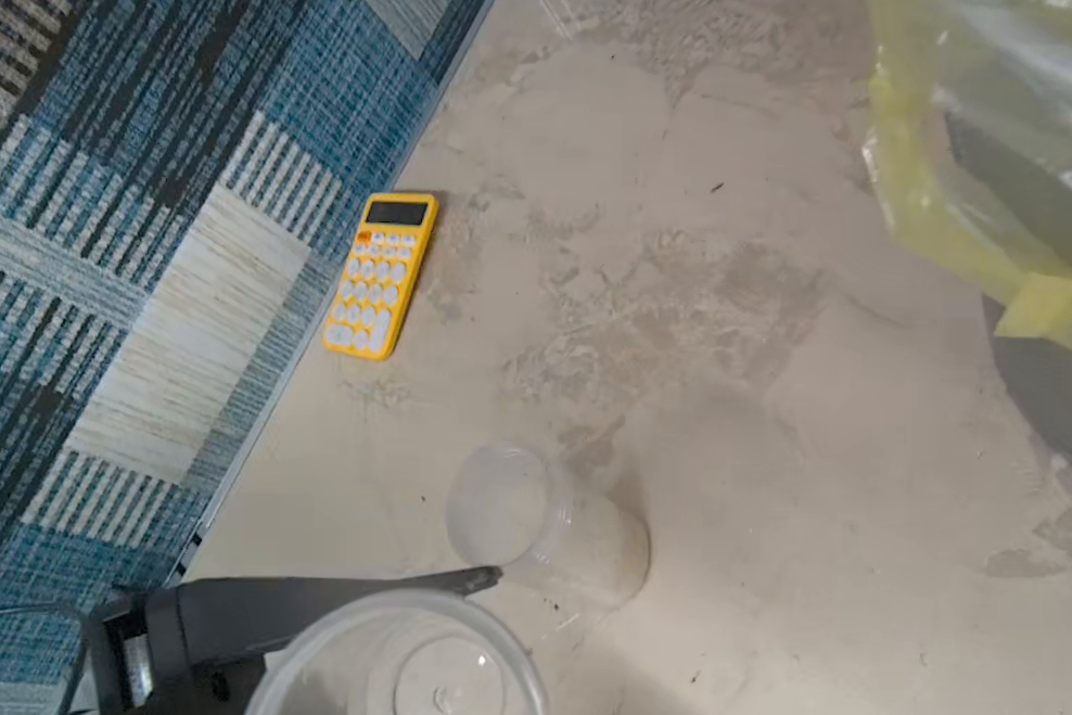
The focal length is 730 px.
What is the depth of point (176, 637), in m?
0.190
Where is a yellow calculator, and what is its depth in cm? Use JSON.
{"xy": [378, 280], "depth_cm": 63.4}
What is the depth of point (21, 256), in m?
0.562
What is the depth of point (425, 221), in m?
0.623
